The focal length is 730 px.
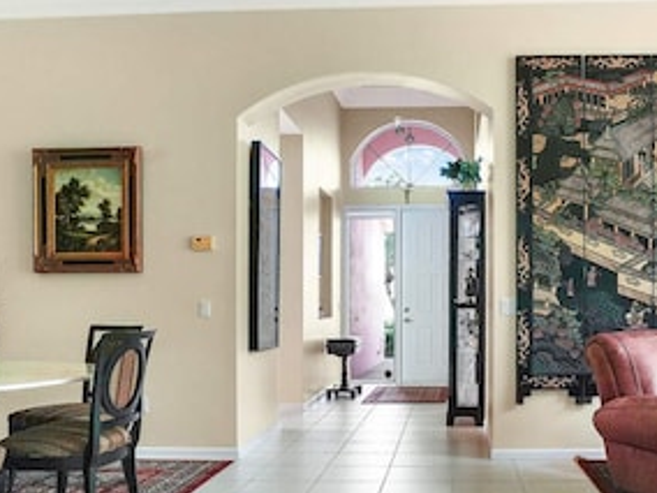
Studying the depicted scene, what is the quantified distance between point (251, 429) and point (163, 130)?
2391mm

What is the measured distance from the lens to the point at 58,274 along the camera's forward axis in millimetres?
5820

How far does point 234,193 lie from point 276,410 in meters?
2.20

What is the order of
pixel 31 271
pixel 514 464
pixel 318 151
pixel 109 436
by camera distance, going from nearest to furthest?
pixel 109 436 < pixel 514 464 < pixel 31 271 < pixel 318 151

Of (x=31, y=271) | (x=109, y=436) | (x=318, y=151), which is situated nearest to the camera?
(x=109, y=436)

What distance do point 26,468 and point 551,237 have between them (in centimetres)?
359

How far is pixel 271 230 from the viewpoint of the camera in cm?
647

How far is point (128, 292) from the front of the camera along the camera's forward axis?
5.73 m

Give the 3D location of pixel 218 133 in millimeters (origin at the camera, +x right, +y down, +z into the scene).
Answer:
(-790, -837, 5675)

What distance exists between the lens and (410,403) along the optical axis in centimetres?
804

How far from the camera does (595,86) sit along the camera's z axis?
5158mm

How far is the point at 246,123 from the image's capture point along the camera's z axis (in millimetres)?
5867

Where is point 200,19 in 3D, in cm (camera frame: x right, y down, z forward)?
(-93, -169, 576)

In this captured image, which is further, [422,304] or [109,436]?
[422,304]

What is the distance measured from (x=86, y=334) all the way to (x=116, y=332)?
1.64 m

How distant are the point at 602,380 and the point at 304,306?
434cm

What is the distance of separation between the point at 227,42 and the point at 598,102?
2790 millimetres

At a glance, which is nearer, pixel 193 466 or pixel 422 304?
pixel 193 466

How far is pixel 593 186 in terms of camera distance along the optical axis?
16.8ft

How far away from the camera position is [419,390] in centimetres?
931

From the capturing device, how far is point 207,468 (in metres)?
5.19

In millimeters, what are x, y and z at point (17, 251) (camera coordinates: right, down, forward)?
(-2311, 52, 5913)
